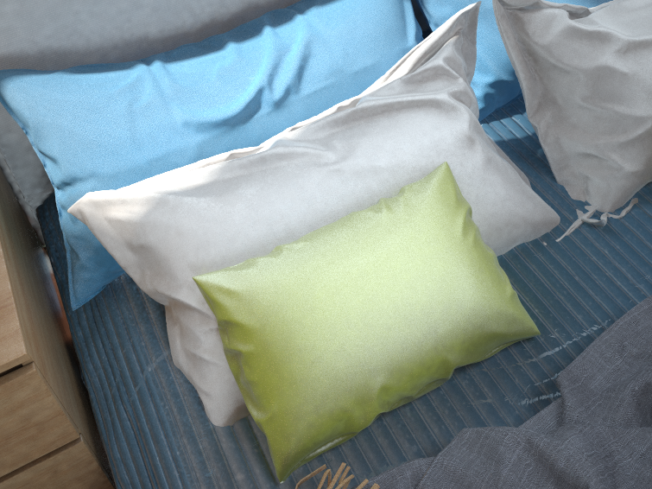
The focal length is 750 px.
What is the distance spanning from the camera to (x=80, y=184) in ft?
4.44

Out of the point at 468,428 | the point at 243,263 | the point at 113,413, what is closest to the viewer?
the point at 468,428

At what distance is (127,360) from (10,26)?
64 cm

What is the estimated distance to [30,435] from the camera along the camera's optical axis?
1.25m

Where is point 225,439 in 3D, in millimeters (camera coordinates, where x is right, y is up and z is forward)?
(-154, -293, 1248)

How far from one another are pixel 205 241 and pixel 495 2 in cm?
68

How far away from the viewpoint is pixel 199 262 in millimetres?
1250

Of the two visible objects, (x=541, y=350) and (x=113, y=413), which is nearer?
(x=541, y=350)

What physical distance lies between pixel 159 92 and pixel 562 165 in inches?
31.2

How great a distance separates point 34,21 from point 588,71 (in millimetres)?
1050

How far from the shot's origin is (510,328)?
124 cm

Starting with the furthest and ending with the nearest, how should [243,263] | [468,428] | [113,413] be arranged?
[113,413]
[243,263]
[468,428]

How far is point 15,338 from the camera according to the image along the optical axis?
44.7 inches

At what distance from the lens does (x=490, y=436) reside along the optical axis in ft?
3.63

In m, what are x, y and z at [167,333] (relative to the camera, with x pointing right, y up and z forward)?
(-0.27, -0.15, 1.34)

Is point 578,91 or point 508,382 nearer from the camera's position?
point 508,382

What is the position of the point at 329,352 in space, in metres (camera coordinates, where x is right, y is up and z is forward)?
(0.01, -0.15, 1.15)

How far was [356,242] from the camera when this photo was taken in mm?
1203

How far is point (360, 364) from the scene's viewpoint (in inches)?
45.4

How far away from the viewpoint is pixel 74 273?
141 cm

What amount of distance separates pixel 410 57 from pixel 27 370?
82 centimetres

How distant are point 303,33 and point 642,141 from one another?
686 mm

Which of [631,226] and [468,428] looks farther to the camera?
[631,226]
